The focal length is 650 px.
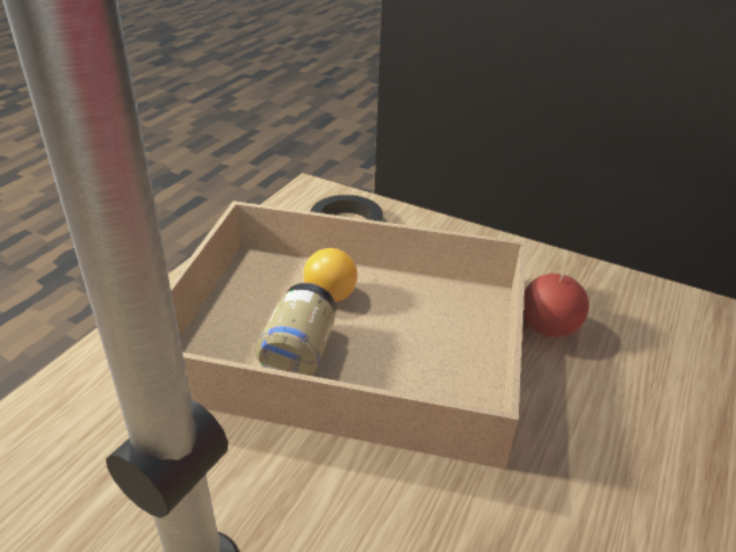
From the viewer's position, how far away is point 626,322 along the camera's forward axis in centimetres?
82.8

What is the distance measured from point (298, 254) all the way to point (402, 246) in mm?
154

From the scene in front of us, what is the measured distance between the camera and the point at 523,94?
3.853 feet

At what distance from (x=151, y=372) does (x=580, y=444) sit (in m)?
0.48

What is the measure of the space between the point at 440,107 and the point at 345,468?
832 mm

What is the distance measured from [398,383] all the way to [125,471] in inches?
14.70

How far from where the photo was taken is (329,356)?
0.76 metres

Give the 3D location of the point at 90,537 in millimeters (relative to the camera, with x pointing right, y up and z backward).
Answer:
(-248, -234, -573)

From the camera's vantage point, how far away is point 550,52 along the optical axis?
1.11 meters

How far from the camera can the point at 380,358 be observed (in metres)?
0.76

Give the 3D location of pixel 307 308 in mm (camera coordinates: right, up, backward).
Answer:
(-68, -37, -722)

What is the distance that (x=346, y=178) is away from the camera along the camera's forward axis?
2455 mm

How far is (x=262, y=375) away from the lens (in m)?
0.64

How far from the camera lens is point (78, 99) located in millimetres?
257

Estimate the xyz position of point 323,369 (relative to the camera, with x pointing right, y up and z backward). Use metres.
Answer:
(-0.051, -0.108, -0.742)

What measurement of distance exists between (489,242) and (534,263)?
120 millimetres

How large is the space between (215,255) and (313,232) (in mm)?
137

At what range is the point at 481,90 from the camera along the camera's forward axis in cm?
120.8
